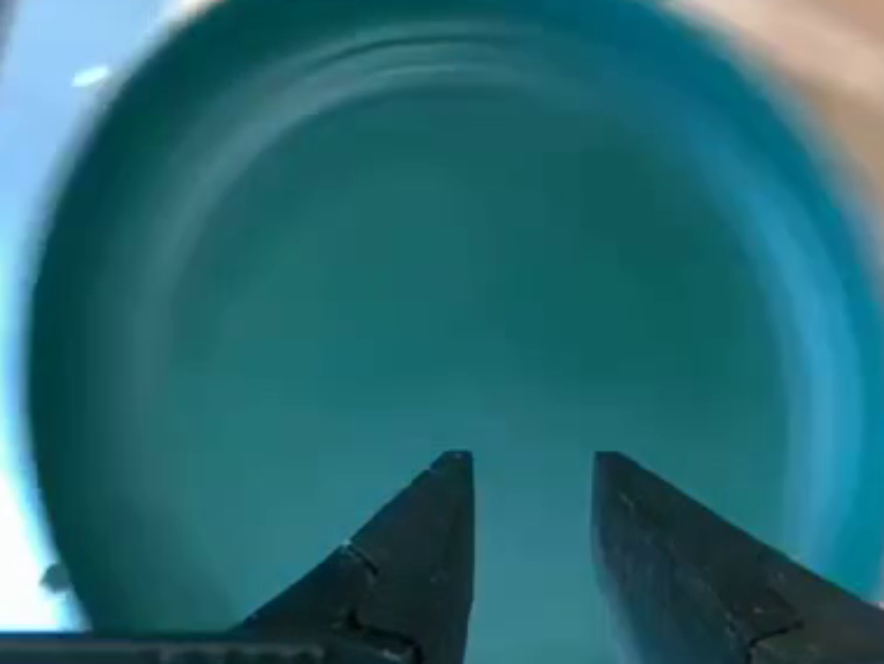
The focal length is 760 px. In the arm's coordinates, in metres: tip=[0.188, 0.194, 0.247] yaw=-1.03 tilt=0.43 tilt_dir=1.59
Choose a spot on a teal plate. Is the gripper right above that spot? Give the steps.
Teal plate: at (408, 321)
Where the gripper would land: (646, 384)
Offset right in the picture ~ -0.058 m
Offset up in the picture ~ 0.015 m
Picture right, in the arm's axes = (cos(yaw), sin(yaw)) = (cos(-1.03), sin(-1.03)) = (0.515, -0.857)
Picture up, in the arm's axes = (-sin(yaw), cos(yaw)) = (0.857, 0.515)
Move = offset right * picture right + offset up * picture up = -0.058 * (0.515, -0.857) + 0.015 * (0.857, 0.515) = (-0.017, 0.057) m
Target = tip + move = (0.188, 0.194) + (-0.017, 0.057) = (0.171, 0.251) m
Distance to move = sqrt((-0.017)**2 + 0.057**2) = 0.059 m
Lined up (within 0.02 m)? 0.059 >= 0.02, so no
